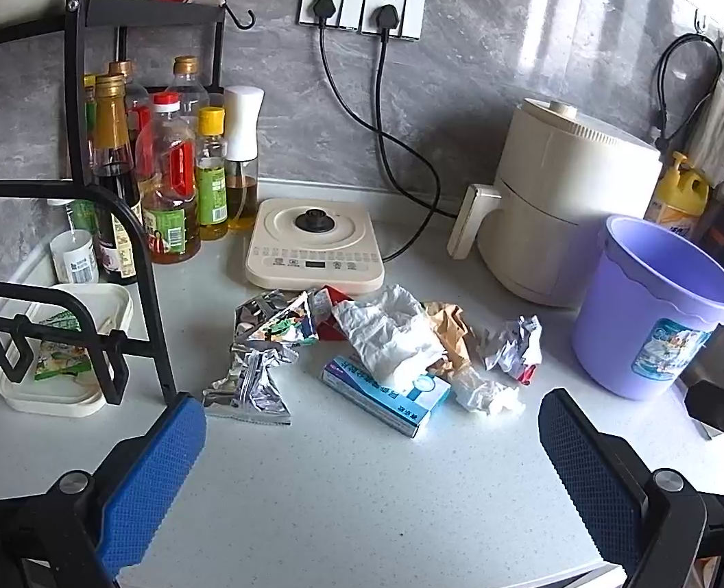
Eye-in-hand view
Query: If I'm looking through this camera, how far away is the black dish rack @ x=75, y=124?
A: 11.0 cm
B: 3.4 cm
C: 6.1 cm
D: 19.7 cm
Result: D
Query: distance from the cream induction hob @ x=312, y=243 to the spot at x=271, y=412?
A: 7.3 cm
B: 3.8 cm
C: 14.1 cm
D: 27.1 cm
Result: D
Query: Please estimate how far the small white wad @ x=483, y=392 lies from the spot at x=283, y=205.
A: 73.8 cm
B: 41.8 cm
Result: B
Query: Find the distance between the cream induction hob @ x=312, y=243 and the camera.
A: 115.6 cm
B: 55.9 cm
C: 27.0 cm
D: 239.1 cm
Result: B
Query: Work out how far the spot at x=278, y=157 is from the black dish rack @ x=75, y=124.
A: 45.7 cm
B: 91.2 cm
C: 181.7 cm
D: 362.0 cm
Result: A
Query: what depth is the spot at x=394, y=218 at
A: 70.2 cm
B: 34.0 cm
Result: A
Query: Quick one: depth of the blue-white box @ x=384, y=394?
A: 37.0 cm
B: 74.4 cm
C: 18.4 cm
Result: A
